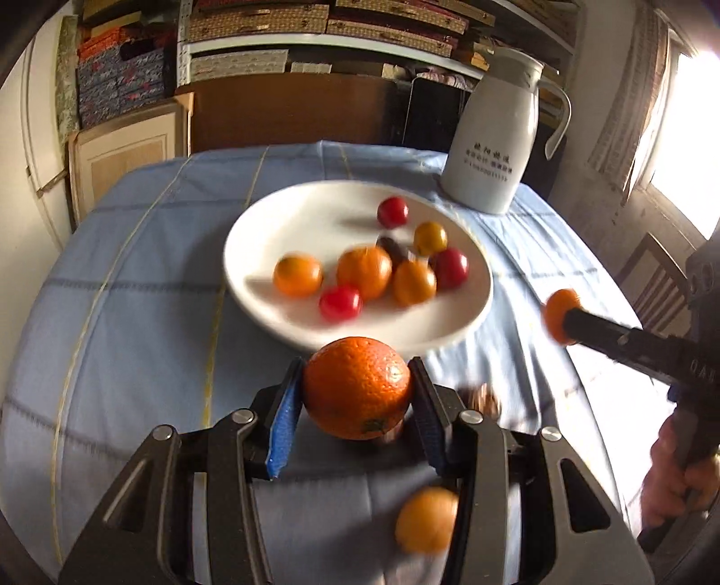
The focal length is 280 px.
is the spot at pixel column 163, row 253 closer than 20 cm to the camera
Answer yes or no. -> no
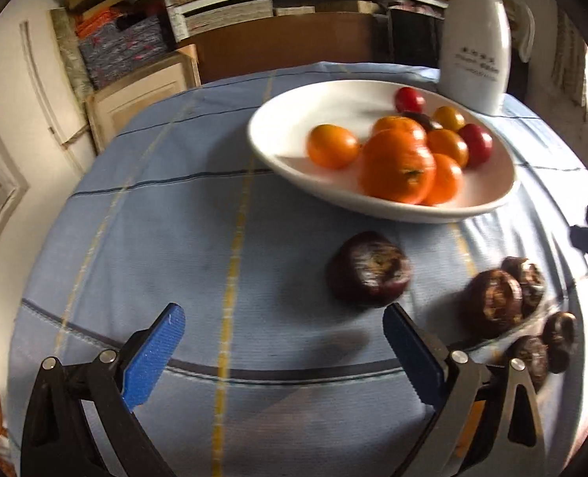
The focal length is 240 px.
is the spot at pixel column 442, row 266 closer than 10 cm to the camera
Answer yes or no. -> no
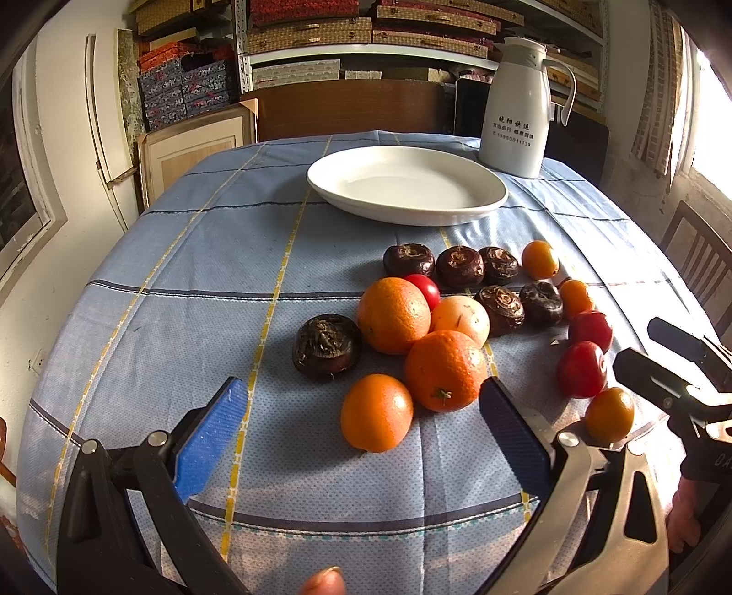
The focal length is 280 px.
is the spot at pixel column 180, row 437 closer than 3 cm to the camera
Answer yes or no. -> no
